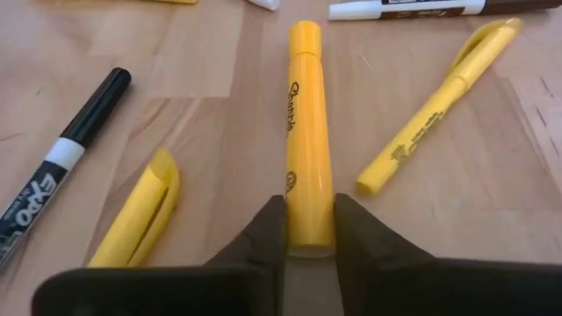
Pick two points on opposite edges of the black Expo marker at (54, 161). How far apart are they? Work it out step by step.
Physical size ≈ 1.1 cm
Opposite edges: (46, 156), (68, 171)
Size in the image = √((68 - 46)² + (171 - 156)²) = 27 px
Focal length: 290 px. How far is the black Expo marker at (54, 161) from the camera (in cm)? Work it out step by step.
Depth = focal length × physical size / size in the image = 290 × 1.1 / 27 = 11.8 cm
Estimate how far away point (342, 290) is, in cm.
8.3
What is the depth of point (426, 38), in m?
0.162
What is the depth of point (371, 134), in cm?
13.1
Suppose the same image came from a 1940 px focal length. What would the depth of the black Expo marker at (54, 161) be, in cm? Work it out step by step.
Depth = focal length × physical size / size in the image = 1940 × 1.1 / 27 = 79.0 cm
